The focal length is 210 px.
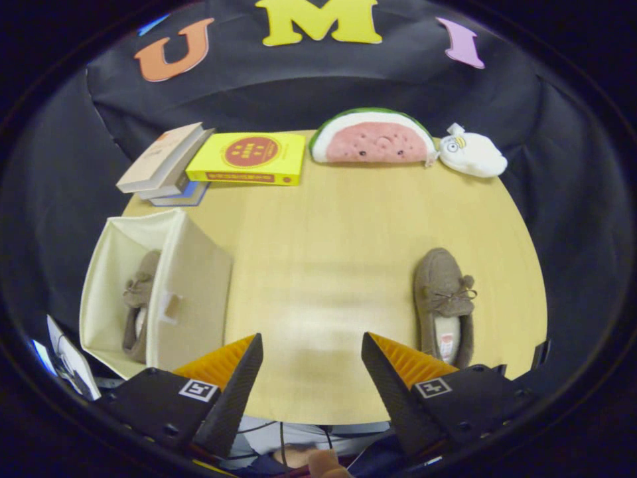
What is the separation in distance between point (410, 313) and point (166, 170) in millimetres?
620

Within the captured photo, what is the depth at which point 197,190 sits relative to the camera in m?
0.443

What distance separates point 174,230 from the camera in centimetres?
21.5

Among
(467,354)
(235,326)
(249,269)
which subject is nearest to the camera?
(467,354)

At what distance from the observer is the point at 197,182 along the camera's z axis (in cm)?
44.1

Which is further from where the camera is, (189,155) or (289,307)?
(189,155)

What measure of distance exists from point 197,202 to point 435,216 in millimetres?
541

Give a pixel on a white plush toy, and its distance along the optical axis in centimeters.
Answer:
(472,154), 39.8 centimeters

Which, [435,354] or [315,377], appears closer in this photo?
[435,354]

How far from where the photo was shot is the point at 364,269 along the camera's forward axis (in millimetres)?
349

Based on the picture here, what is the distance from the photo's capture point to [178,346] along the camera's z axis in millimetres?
183

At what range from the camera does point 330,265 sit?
1.161 feet

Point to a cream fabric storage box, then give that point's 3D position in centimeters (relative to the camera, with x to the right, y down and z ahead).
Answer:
(189,285), at (-16.4, 6.8, 23.1)

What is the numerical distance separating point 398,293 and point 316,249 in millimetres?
164

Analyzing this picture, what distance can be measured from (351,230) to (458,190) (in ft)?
1.104

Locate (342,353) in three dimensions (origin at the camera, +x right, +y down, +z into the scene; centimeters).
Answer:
(3.5, 19.2, 27.0)

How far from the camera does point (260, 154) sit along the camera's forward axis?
447 mm

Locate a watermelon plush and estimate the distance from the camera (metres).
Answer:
[374,138], 0.411 metres

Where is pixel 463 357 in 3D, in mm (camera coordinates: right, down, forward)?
(213, 197, 207)

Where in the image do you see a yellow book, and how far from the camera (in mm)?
(250, 159), 435 mm

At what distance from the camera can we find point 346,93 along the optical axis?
535 millimetres

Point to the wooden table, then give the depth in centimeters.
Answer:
(318, 232), 39.2 centimeters
